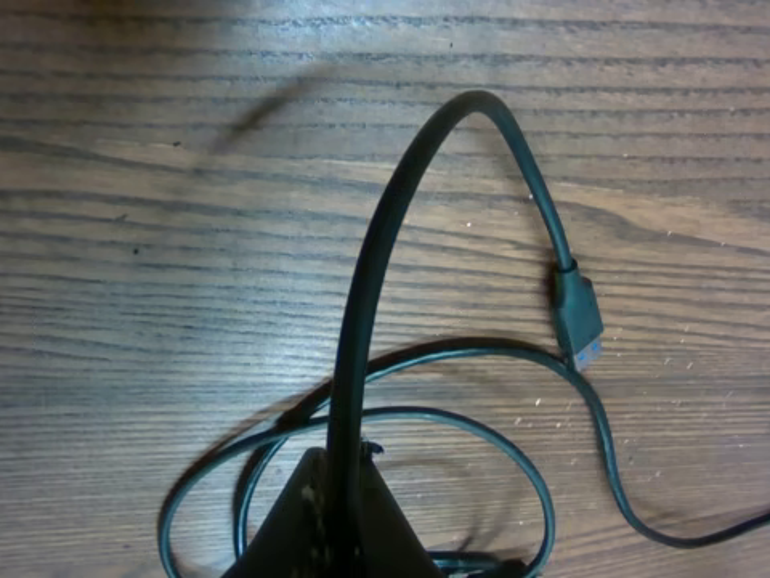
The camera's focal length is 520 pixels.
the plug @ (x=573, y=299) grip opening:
1.5 cm
